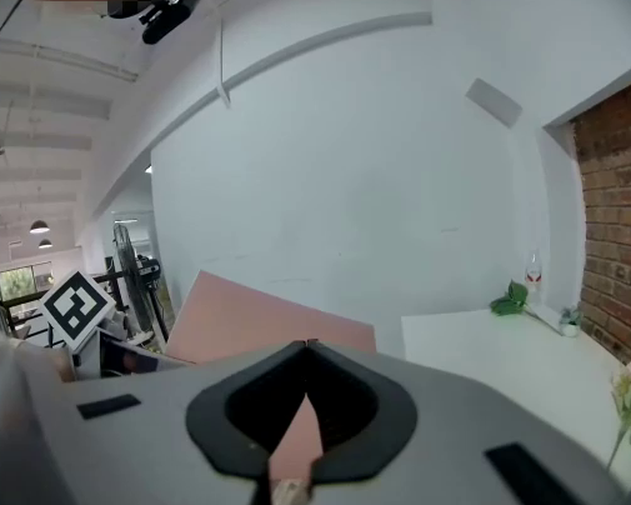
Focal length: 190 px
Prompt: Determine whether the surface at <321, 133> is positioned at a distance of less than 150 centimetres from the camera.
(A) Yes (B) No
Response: A

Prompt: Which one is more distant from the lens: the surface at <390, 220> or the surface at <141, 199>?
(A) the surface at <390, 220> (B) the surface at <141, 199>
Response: B

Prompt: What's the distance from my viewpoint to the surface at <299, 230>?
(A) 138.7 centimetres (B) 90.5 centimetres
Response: B

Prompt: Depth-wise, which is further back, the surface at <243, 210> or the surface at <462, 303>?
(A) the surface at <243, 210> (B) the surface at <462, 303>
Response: A

